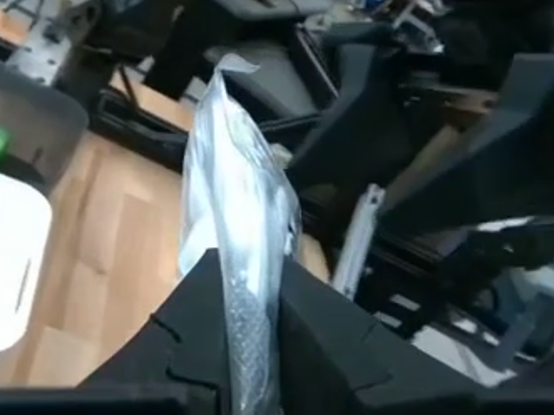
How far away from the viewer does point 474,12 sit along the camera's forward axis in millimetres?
237

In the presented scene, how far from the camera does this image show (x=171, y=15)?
52.3 cm

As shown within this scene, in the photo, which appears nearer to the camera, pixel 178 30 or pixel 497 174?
pixel 497 174

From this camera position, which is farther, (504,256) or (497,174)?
(504,256)

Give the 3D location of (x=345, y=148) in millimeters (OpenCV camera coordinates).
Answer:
(30, -27, 254)

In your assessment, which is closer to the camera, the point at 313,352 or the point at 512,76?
the point at 313,352

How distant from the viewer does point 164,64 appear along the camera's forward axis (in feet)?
2.888

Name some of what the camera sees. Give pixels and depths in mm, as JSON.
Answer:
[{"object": "white crinkly packet", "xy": [241, 260], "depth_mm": 100}]

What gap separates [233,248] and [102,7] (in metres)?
0.487

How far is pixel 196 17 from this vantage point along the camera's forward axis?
2.717ft

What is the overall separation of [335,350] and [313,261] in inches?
24.69

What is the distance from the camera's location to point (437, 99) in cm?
25.7

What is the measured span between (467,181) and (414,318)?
0.676 meters

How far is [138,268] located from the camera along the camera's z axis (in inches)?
19.25

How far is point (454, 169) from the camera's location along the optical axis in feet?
0.620

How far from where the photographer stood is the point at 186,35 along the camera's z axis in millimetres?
848

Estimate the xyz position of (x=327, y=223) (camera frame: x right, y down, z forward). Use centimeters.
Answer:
(6.3, 2.0, 73.2)

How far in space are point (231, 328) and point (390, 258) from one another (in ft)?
2.346
